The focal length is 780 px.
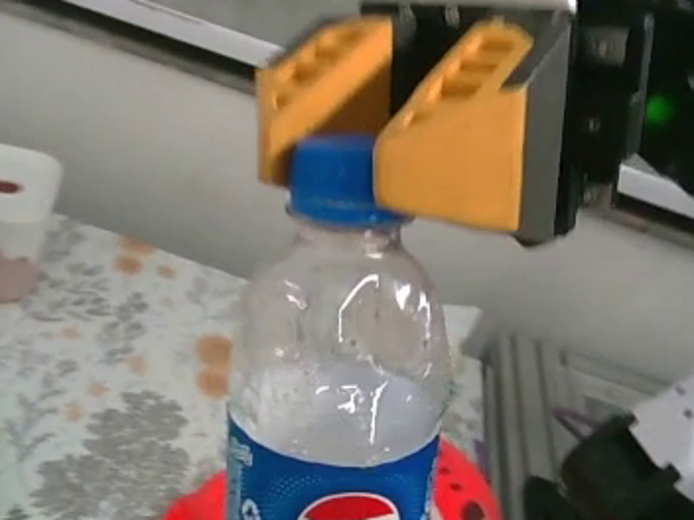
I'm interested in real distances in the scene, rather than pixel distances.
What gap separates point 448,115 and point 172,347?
0.555 meters

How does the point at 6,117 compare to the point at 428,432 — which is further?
the point at 6,117

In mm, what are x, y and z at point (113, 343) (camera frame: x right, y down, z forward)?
(-201, 72, 670)

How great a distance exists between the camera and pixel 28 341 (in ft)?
2.095

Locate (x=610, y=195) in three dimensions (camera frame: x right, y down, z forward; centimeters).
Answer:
(8.1, -2.0, 23.8)

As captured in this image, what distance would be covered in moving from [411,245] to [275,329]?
720 millimetres

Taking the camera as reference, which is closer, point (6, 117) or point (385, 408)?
point (385, 408)

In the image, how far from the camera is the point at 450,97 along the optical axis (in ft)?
0.609

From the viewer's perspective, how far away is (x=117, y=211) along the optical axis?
36.84 inches

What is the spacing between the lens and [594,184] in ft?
0.775

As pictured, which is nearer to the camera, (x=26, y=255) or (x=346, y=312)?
(x=346, y=312)

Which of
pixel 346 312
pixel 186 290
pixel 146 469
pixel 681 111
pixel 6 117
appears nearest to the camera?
pixel 346 312

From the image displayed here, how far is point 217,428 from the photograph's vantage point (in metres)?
0.629

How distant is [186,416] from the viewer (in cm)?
62.9

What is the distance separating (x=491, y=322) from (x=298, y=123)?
773 mm

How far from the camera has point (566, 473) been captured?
0.561 meters

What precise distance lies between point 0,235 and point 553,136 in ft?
1.760

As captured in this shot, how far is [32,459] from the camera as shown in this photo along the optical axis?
1.804ft

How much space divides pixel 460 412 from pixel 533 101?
1.948 ft

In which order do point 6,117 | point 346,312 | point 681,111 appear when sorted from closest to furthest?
point 346,312
point 681,111
point 6,117

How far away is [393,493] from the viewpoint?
192 mm

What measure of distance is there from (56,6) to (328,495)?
30.68 inches

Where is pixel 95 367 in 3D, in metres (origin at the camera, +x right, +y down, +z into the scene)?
(-0.206, 0.088, 0.639)
